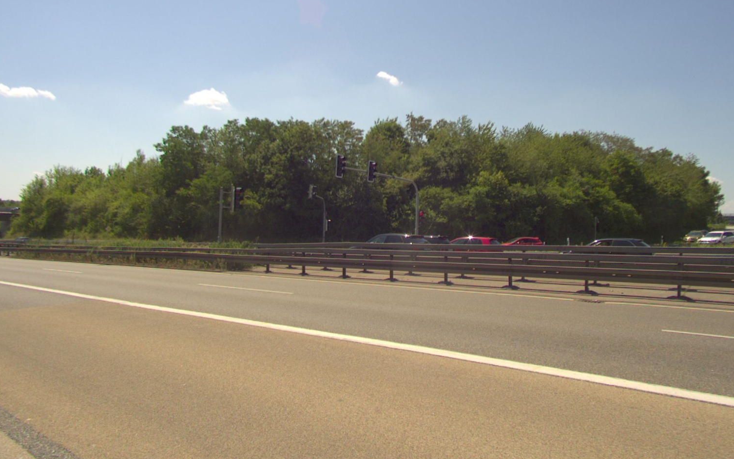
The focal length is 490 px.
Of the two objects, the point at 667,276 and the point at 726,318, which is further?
the point at 667,276

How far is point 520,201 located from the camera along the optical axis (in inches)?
2162

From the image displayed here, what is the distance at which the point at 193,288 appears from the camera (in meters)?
14.0

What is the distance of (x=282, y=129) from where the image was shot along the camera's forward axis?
221ft

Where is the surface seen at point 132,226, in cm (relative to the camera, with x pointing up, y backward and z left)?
(48, -6682, 3224)

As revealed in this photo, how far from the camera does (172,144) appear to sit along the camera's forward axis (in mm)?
64917

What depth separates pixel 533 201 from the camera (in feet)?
181

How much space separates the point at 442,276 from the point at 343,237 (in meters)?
38.9

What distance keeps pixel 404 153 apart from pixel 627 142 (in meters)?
34.5

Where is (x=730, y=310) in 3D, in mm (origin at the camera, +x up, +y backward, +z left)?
(-1538, -9559, -7089)

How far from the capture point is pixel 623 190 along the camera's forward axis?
64.2m

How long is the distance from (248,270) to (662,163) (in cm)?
7706

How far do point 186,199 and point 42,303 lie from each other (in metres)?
53.3

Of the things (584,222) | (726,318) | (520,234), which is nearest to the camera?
(726,318)

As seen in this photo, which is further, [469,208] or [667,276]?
[469,208]

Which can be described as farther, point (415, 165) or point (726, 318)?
point (415, 165)

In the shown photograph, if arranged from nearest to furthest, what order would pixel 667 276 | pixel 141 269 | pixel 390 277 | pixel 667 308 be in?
pixel 667 308 < pixel 667 276 < pixel 390 277 < pixel 141 269

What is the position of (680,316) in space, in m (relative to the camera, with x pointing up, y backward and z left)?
(-1.51, -8.74, -5.60)

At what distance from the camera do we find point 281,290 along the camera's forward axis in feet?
44.1

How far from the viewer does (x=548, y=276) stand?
41.7ft

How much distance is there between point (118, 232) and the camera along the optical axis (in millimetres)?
68305

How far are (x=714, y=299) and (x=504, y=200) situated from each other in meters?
45.6

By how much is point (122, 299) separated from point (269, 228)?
152ft
